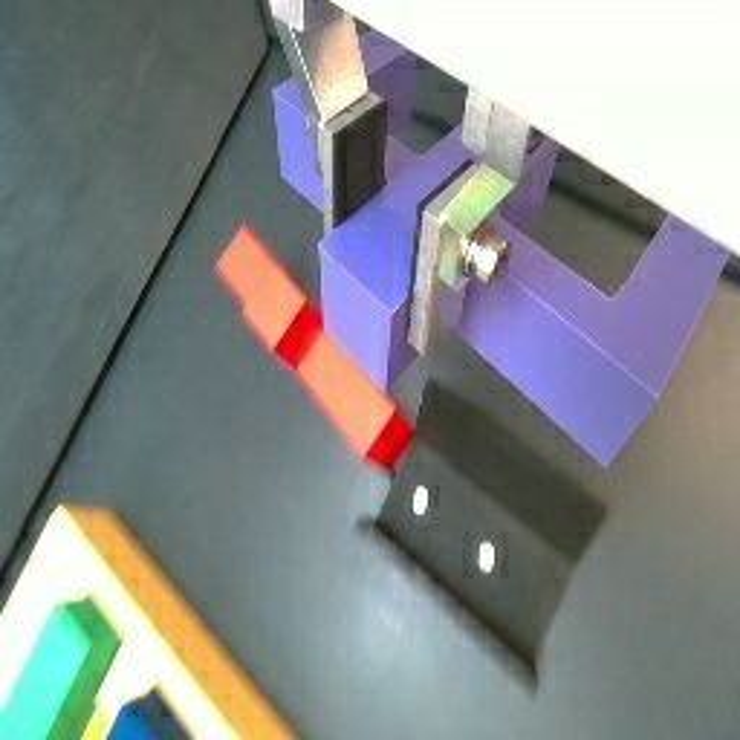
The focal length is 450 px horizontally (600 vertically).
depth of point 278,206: 40.4 cm
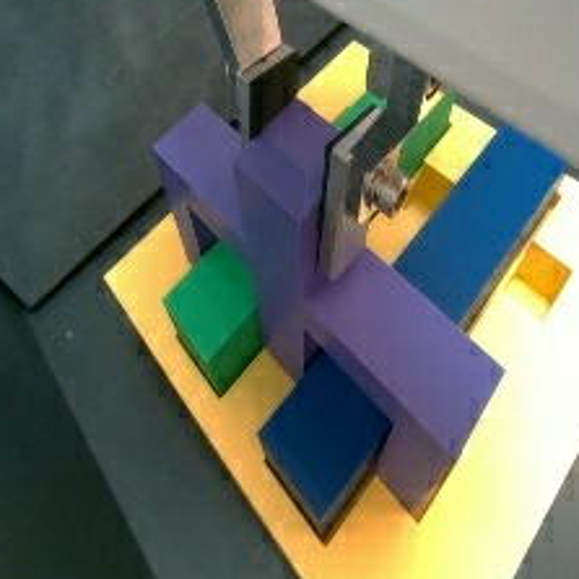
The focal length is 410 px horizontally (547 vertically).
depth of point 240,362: 20.7 cm
